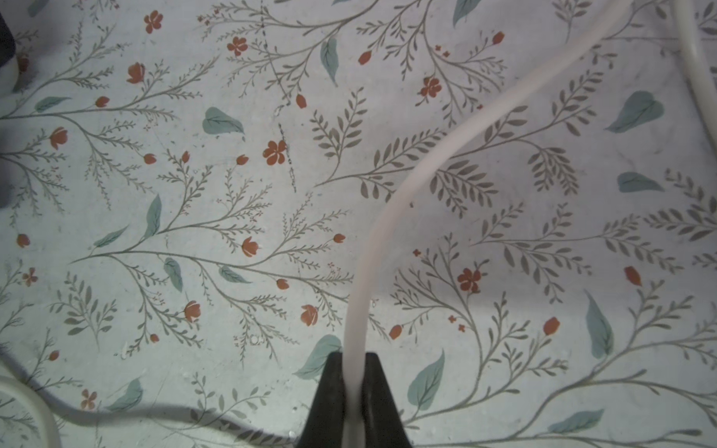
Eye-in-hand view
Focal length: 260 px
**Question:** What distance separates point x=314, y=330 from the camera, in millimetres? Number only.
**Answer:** 159

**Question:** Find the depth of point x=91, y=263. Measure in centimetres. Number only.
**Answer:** 18

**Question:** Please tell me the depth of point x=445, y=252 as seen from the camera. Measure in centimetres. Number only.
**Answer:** 16

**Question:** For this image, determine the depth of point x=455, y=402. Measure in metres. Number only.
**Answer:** 0.15

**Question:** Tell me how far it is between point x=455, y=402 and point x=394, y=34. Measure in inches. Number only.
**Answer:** 9

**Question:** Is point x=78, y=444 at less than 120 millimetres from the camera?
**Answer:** no

